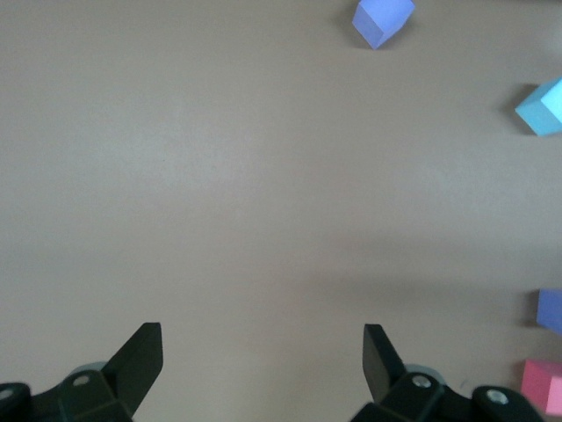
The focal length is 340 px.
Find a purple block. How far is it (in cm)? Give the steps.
Location: (549, 316)
Opposite edges: (549, 289), (549, 328)
Span in the image = 328 - 289 = 39 px
True span ~ 6.4 cm
Depth = focal length * true span / span in the image = 340 * 6.4 / 39 = 55.8 cm
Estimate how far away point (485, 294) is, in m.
0.59
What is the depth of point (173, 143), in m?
0.58
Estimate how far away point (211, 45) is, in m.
0.57
